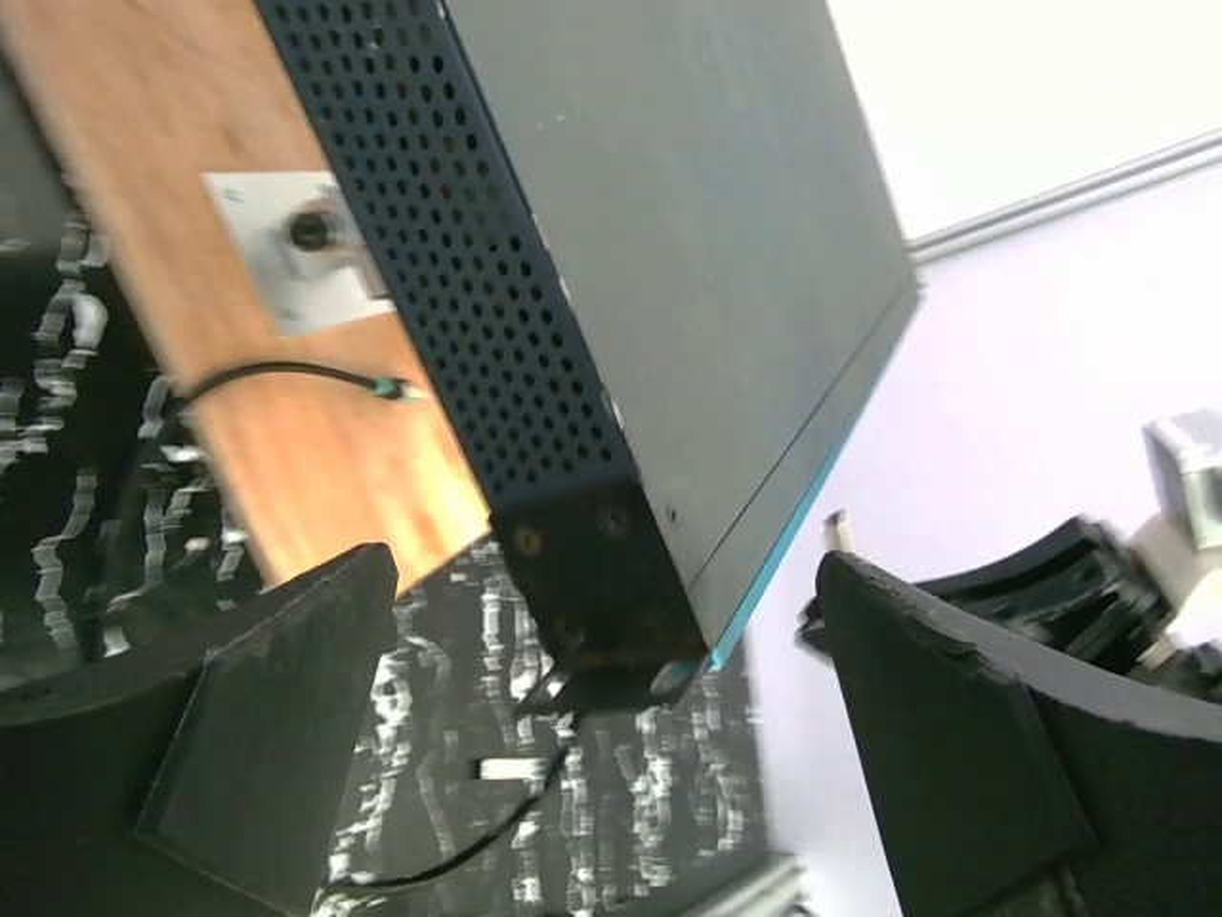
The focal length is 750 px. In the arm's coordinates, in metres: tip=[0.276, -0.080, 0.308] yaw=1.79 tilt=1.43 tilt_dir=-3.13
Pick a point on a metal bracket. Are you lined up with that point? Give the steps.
Metal bracket: at (319, 281)
Where the gripper would land, going straight down: (5, 689)
Gap right in the picture ≈ 0.083 m
Gap up in the picture ≈ 0.260 m
Picture right, in the arm's axes = (cos(yaw), sin(yaw)) = (cos(1.79), sin(1.79)) = (-0.217, 0.976)
Picture up, in the arm's axes = (-sin(yaw), cos(yaw)) = (-0.976, -0.217)
Move = gap right × picture right + gap up × picture up = 0.083 × (-0.217, 0.976) + 0.260 × (-0.976, -0.217) = (-0.272, 0.025) m
Target = tip + move = (0.276, -0.080) + (-0.272, 0.025) = (0.004, -0.055) m
Length of the move = √((-0.272)² + 0.025²) = 0.273 m
Lined up (within 0.02 m)? 0.273 ≥ 0.02, so no
